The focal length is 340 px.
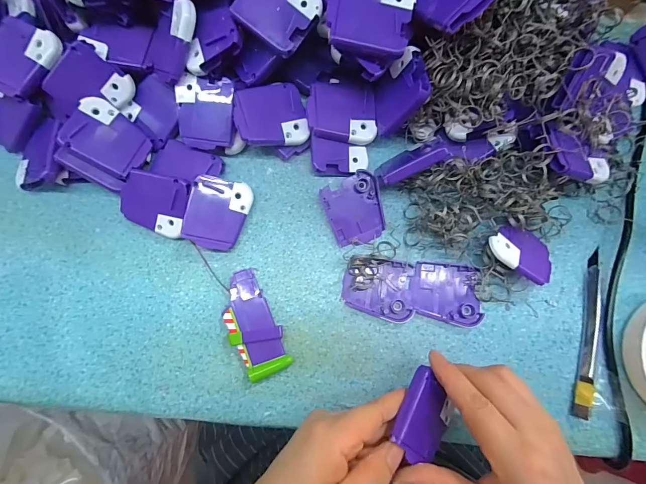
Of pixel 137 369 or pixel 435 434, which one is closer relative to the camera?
pixel 435 434

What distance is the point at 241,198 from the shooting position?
0.306 m

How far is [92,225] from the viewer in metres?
0.312

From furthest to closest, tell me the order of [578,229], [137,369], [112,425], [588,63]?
[112,425]
[578,229]
[137,369]
[588,63]

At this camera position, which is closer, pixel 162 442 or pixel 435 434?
pixel 435 434

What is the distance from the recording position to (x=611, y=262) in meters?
0.307

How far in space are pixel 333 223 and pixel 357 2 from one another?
0.168 m

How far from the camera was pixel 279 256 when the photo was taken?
31.2 cm

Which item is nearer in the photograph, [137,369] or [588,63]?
[588,63]

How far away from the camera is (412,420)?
23.4 centimetres

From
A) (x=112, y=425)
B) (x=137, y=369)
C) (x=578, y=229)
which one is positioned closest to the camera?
(x=137, y=369)

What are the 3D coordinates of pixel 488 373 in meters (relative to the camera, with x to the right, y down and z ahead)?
(0.114, 0.091, 0.238)

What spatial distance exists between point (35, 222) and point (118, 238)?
7.7 centimetres

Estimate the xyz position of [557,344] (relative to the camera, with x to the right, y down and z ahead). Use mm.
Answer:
(204, 89, 299)

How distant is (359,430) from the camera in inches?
8.69

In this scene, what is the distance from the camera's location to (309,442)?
21.5cm

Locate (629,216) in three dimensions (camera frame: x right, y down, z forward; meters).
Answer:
(0.278, -0.023, 0.313)

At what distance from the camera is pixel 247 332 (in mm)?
290

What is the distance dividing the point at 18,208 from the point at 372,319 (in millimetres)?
335

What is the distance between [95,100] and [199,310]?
0.199m

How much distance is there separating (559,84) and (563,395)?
253 mm

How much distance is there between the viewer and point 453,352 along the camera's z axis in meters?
0.300

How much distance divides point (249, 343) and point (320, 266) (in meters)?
0.089
